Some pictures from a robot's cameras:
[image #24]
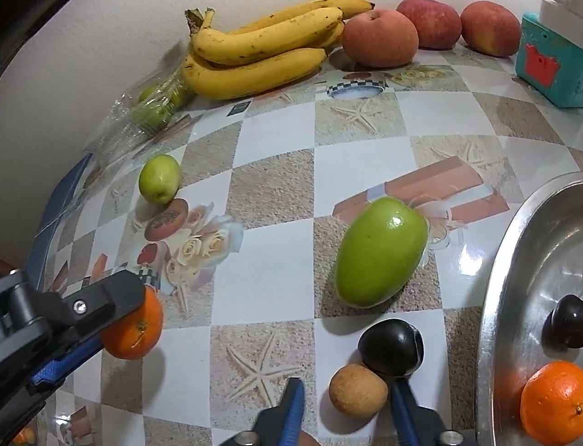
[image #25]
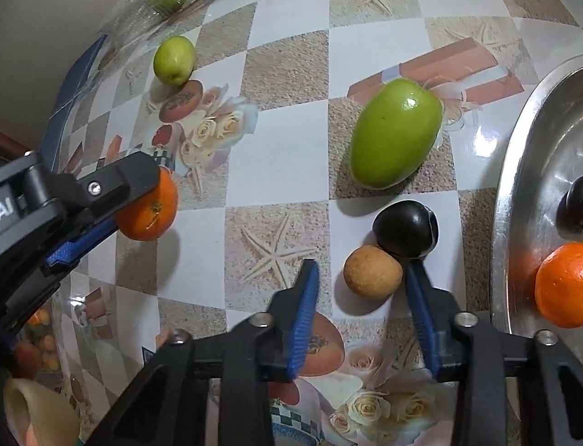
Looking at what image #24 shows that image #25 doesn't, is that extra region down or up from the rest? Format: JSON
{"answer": "up"}
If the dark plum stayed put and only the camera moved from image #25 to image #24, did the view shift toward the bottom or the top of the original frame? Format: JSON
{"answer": "the top"}
